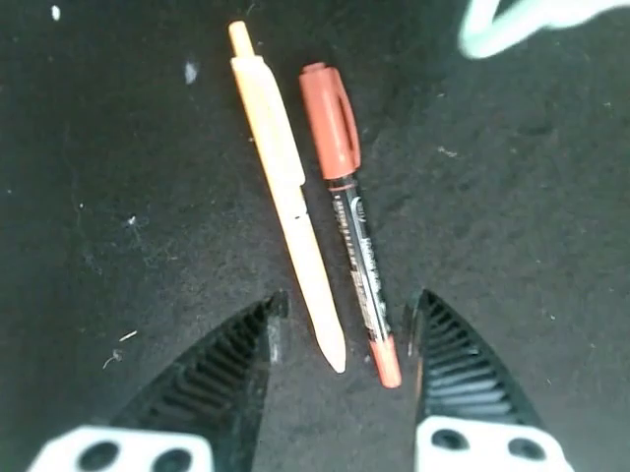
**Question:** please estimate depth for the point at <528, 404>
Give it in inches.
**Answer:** 3.4

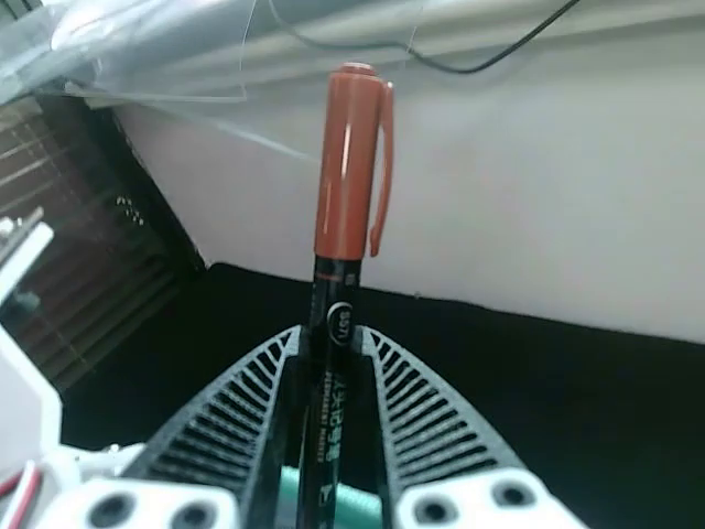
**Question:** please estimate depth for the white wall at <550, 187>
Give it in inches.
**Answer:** 13.9

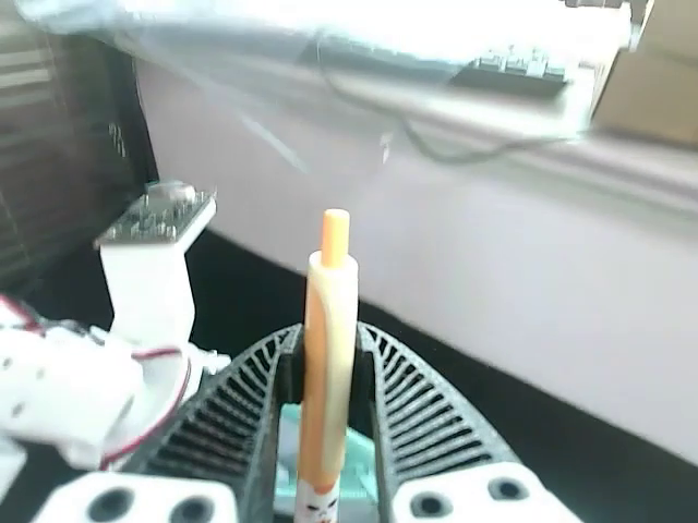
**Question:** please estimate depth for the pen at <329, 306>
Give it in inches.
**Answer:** 4.6

